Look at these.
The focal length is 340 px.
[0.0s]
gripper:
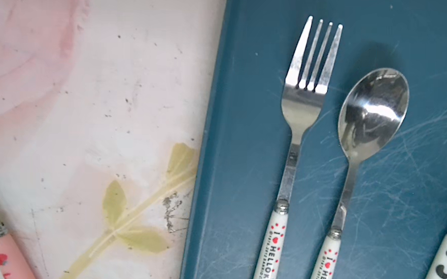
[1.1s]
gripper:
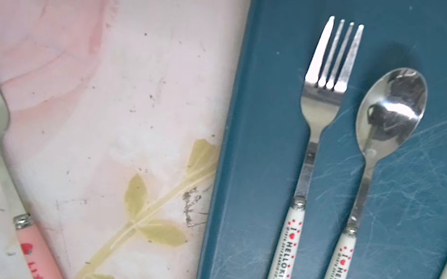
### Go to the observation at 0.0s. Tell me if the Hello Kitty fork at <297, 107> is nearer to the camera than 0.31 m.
yep

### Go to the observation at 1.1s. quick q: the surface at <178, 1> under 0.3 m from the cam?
yep

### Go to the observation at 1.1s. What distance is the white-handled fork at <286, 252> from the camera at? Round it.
Maybe 0.20 m.

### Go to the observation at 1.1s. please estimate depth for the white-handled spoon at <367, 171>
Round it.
0.20 m or so.

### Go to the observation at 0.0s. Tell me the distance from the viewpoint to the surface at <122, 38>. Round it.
The depth is 0.19 m.

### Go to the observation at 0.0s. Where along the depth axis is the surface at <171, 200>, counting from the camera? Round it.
Around 0.21 m.

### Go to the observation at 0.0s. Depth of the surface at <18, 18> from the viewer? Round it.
About 0.19 m from the camera.

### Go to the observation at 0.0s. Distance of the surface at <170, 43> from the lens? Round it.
Roughly 0.19 m.

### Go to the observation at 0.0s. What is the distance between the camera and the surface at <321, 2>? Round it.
0.19 m from the camera.

